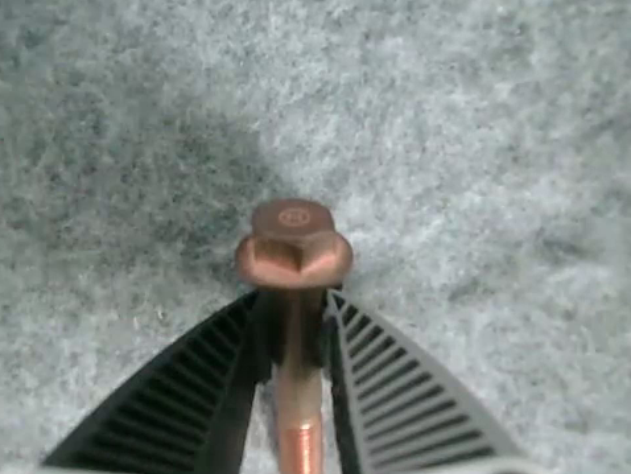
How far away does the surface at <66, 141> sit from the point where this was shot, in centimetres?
13.2 cm
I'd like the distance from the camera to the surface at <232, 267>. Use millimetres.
134 mm
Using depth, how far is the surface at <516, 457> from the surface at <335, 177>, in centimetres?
6.9 cm
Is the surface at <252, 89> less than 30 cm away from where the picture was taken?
yes
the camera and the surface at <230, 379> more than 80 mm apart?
yes
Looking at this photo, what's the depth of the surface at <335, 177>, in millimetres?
129 mm
